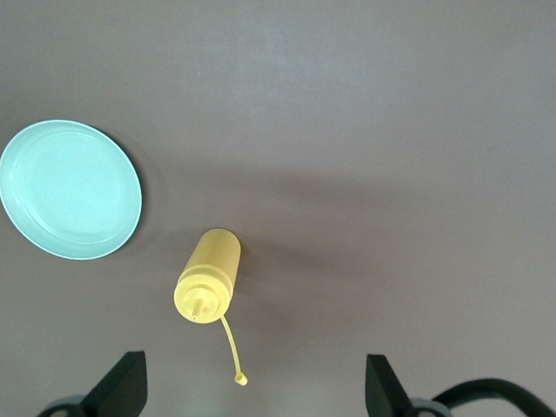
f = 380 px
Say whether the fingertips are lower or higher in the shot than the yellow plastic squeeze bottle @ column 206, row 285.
The fingertips are lower in the shot.
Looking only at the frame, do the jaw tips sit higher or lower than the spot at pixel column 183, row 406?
The jaw tips are higher in the frame.
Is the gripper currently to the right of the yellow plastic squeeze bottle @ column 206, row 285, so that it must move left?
Yes
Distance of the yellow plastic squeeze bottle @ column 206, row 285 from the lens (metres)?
Close to 0.402 m.
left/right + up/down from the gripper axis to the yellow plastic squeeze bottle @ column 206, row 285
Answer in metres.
You'd move 0.071 m left and 0.031 m down.
